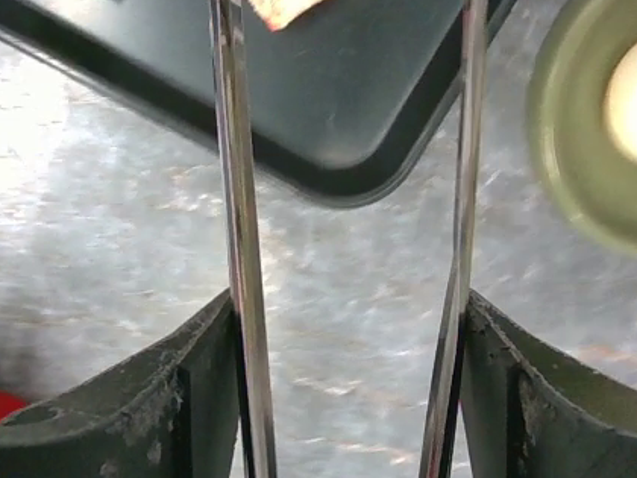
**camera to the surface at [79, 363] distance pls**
0.337 m

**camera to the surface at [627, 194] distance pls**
0.315 m

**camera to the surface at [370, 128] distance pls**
0.301 m

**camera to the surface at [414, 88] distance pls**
0.295 m

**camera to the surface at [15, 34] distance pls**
0.261 m

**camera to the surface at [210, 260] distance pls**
0.321 m

